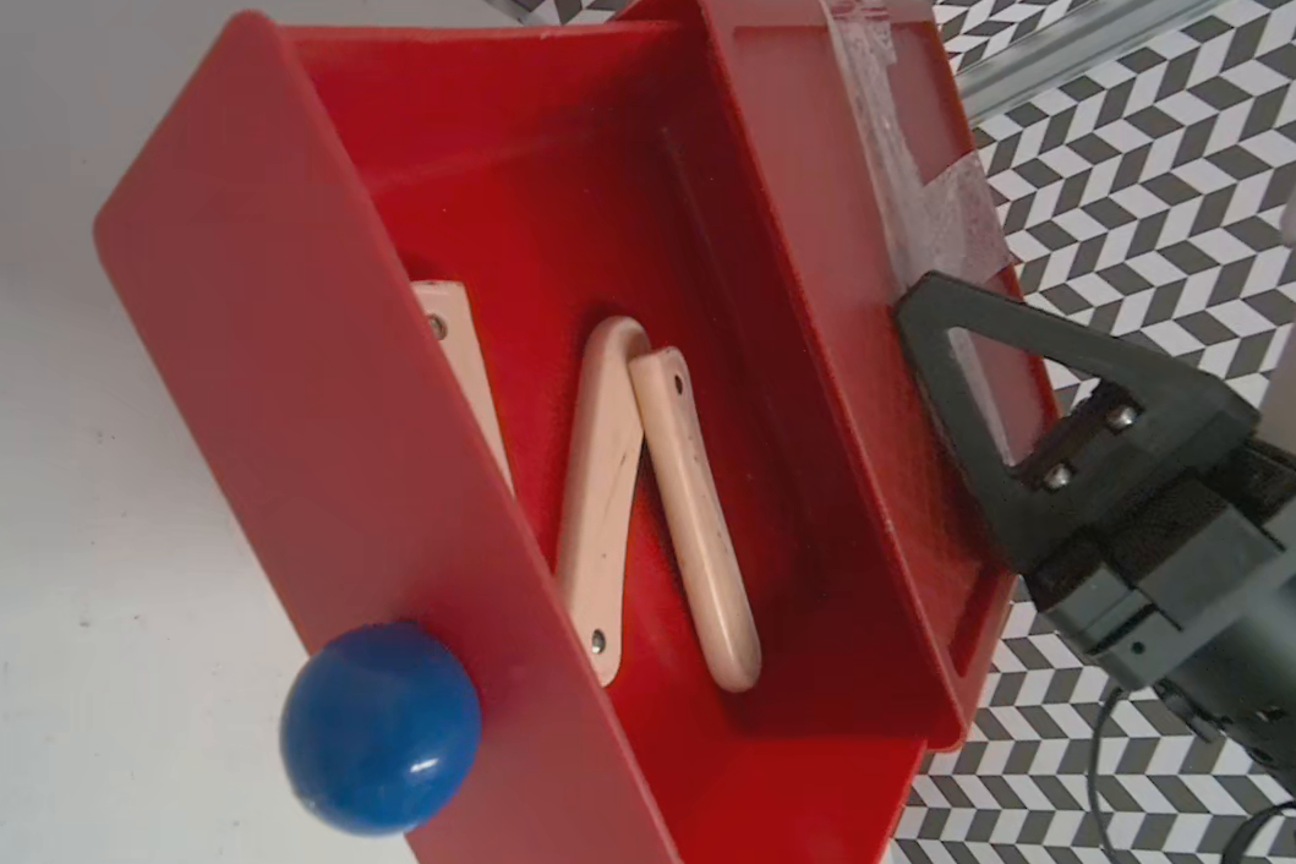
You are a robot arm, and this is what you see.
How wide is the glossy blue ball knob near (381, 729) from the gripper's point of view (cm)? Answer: 2.9 centimetres
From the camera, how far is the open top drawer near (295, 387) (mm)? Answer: 132 millimetres
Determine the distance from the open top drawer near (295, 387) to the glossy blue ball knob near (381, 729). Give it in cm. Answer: 5.2 centimetres
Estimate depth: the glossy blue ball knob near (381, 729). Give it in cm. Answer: 11.9 centimetres
